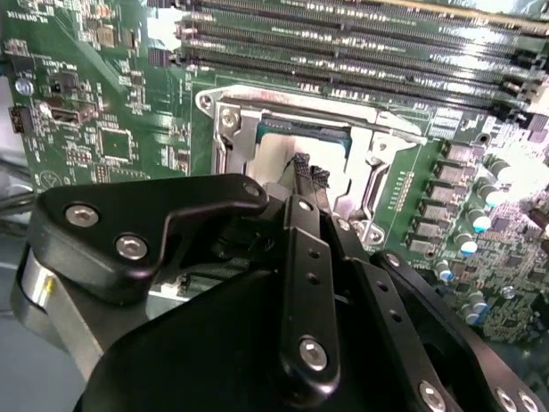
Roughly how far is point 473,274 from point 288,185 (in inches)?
4.79

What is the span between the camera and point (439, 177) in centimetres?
16.1

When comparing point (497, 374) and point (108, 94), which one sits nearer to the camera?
point (497, 374)

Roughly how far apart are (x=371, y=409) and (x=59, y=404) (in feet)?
0.503

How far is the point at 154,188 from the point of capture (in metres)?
0.091

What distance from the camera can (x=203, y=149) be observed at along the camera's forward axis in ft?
0.567

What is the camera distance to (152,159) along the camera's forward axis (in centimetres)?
17.9

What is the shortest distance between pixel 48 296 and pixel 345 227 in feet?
0.296

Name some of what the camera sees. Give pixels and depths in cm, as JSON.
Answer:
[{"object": "cpu cover", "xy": [299, 115], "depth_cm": 15.5}]

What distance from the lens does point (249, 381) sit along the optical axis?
0.061 metres

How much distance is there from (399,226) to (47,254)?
0.158 meters

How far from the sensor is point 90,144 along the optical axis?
7.03 inches

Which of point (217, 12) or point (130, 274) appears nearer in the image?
point (130, 274)

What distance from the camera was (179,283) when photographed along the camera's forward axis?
20.3cm

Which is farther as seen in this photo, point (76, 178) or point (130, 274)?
point (76, 178)

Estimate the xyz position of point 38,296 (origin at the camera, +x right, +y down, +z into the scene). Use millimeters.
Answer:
(-50, 19, 74)

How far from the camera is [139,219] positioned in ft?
0.259

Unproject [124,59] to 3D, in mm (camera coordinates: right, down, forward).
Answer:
(-66, -65, 155)
